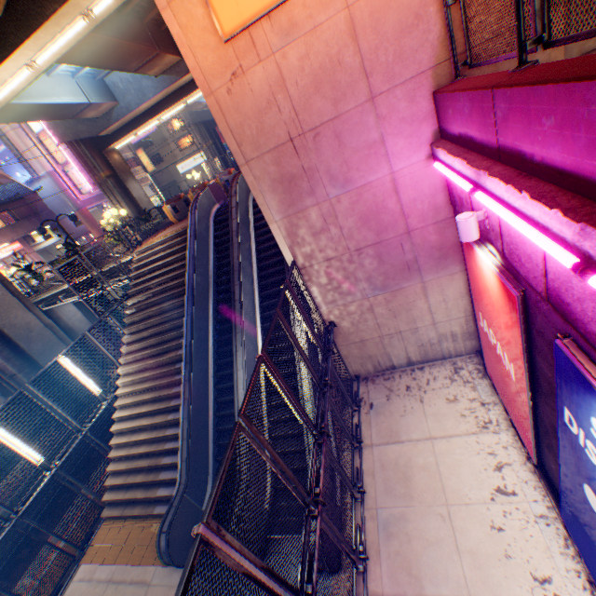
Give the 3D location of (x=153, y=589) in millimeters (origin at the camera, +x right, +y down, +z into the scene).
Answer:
(-3639, 7336, 7488)

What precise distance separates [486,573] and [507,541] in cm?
68

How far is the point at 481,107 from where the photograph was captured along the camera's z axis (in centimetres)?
378

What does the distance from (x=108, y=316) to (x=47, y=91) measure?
41.8 feet

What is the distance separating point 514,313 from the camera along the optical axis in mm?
4426

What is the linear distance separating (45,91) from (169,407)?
17277 millimetres

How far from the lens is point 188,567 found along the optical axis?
2.77 metres

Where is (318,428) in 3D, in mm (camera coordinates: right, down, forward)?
(415, 2713, 6180)

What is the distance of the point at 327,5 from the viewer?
210 inches

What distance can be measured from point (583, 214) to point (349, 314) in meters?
6.80

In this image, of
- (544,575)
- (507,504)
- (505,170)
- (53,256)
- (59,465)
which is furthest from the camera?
(53,256)

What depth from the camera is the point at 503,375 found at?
20.8 ft

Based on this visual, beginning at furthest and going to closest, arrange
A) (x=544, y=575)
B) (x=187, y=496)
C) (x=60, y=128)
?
(x=60, y=128) → (x=187, y=496) → (x=544, y=575)

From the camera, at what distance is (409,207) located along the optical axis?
703cm

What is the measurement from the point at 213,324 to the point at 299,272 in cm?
446

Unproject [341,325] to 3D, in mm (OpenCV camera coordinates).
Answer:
(1340, 850, 9219)

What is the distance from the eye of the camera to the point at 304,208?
24.2 ft

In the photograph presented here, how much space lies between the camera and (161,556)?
720cm

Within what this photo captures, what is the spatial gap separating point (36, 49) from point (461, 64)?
10977 millimetres

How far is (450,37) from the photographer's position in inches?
205

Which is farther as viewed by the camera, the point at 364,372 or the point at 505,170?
the point at 364,372

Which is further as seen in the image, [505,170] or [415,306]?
[415,306]

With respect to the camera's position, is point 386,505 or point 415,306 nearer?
point 386,505
